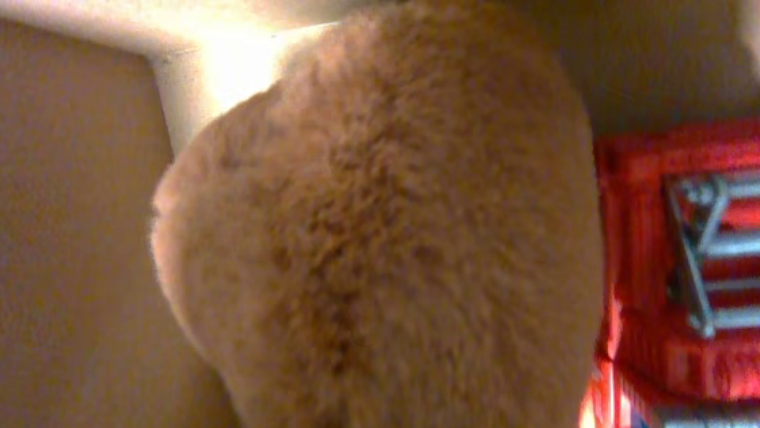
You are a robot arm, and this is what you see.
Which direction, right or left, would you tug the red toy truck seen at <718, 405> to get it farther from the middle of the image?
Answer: Right
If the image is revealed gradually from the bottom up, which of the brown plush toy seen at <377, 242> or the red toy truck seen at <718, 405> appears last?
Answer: The brown plush toy
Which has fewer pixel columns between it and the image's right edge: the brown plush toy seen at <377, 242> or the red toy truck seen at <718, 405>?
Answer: The red toy truck
